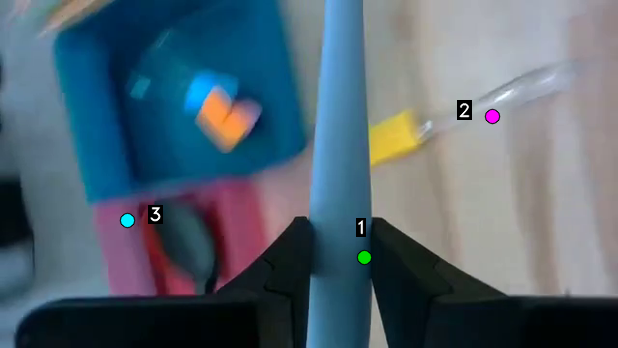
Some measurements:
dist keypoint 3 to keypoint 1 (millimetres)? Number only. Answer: 364
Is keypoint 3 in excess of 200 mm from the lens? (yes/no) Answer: Yes
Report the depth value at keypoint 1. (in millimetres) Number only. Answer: 100
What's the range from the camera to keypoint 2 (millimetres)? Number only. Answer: 237
